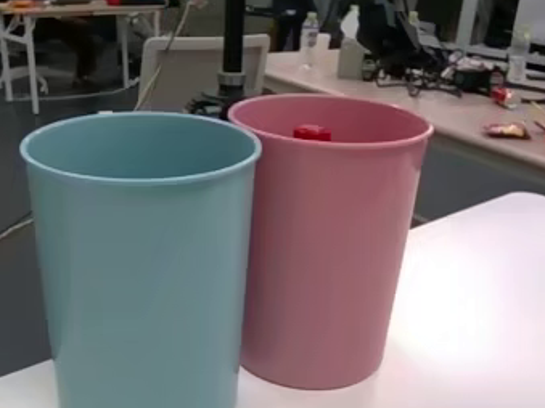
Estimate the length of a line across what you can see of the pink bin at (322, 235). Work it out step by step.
Real span ≈ 26.8 cm
Edge pixels: (329, 95), (329, 389)
Span in the image = 389 - 95 = 294 px
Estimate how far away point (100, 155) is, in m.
0.501
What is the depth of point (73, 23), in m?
5.077
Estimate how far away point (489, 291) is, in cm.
72.0
